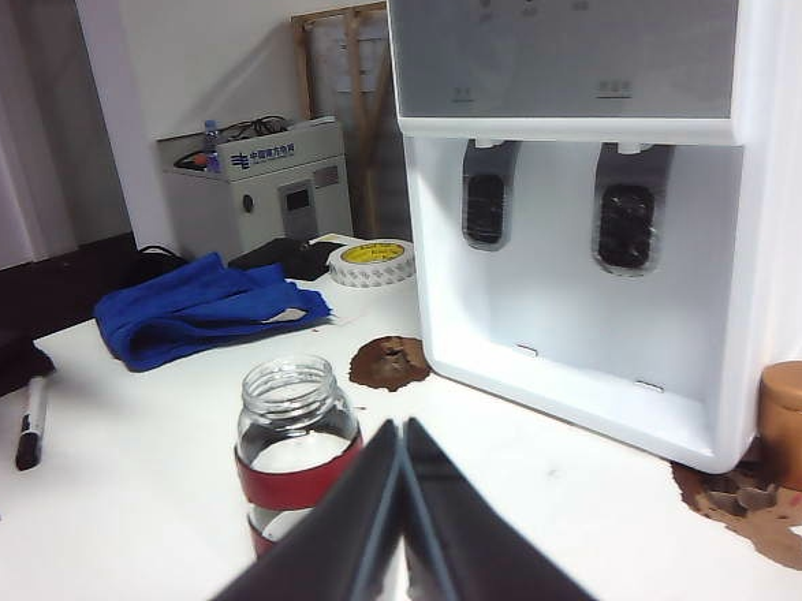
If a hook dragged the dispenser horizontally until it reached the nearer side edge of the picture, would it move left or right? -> Right.
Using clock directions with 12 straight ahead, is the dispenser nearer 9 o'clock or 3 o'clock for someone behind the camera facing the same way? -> 3 o'clock.
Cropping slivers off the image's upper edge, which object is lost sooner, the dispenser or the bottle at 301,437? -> The dispenser.
